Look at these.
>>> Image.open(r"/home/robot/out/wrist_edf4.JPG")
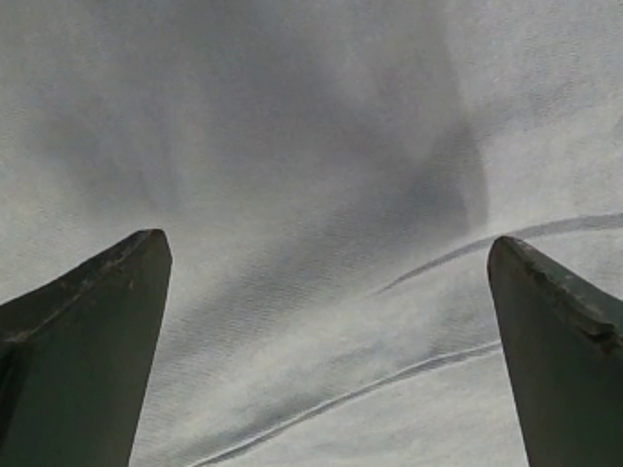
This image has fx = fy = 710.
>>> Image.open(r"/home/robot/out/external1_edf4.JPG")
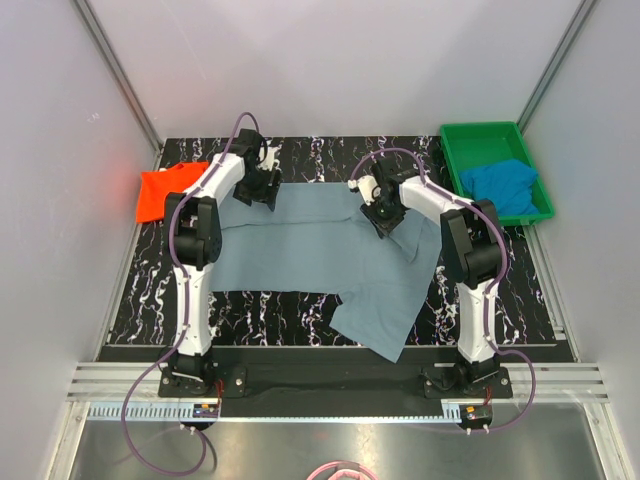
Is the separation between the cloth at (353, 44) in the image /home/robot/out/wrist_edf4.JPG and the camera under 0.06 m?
no
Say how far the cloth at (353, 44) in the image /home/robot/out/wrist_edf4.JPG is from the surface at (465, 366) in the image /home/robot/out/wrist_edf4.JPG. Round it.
0.10 m
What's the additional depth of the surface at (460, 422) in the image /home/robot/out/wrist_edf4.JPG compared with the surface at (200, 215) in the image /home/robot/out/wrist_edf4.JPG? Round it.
0.04 m
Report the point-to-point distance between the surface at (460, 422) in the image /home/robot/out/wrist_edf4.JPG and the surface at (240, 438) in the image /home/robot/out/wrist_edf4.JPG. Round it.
0.06 m
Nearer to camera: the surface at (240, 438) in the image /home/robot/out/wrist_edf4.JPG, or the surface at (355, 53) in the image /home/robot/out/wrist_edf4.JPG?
the surface at (355, 53) in the image /home/robot/out/wrist_edf4.JPG
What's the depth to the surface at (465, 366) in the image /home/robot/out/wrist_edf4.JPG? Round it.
0.20 m
